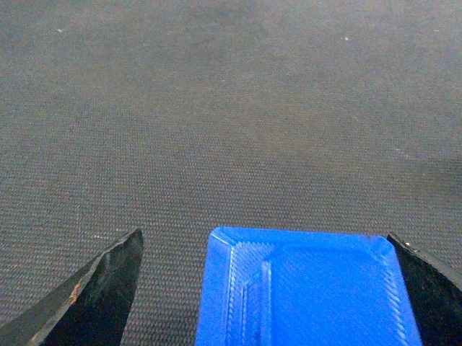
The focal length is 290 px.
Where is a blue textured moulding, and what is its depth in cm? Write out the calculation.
Pixel: (279, 287)
Edges: (203, 286), (404, 286)
Size in pixels = 404 - 203 = 201 px
Real size ~ 4.7 cm
Distance = focal length * real size / size in pixels = 290 * 4.7 / 201 = 6.8 cm
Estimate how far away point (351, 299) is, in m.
0.064
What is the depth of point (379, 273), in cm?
6.9
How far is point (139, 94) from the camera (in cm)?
21.8
